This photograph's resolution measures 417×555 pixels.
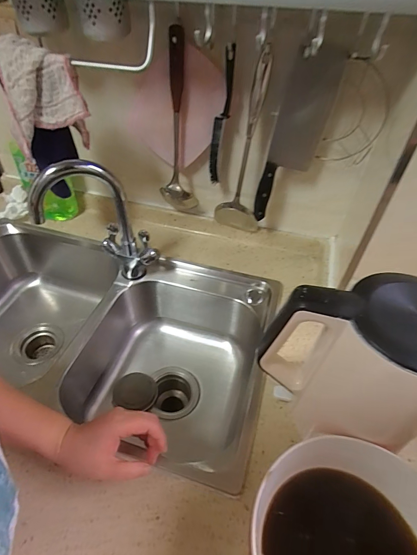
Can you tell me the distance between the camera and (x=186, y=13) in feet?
1.737

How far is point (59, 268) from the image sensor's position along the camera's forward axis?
83.5cm

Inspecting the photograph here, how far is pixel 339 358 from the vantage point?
355 millimetres

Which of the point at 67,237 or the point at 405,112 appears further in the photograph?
the point at 67,237

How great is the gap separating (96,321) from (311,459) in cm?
41.3

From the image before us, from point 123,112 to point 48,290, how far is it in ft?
1.599

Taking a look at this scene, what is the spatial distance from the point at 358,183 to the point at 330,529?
1.762 ft

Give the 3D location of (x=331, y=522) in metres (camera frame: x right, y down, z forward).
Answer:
(0.132, 0.264, 0.351)

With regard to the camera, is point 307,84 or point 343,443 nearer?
point 343,443

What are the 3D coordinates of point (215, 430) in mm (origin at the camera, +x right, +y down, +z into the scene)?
(11, 277, 586)

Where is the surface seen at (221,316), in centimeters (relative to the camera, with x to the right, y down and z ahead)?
(2.7, 8.4, 68.9)

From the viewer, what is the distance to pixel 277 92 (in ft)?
2.010

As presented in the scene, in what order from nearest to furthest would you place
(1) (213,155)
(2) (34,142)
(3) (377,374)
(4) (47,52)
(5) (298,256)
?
(3) (377,374) < (4) (47,52) < (2) (34,142) < (1) (213,155) < (5) (298,256)

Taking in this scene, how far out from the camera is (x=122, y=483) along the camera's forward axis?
0.397 metres

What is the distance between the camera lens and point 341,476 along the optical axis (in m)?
0.384

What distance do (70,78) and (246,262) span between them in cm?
45.7

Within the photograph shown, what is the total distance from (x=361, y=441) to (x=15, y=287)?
2.741ft

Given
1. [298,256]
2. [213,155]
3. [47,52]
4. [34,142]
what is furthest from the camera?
[298,256]

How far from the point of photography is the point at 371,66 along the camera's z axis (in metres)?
0.485

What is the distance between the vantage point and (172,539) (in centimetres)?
36.2

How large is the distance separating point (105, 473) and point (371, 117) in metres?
0.638

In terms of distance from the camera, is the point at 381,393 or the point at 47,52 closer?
the point at 381,393

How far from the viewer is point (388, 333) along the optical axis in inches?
12.12
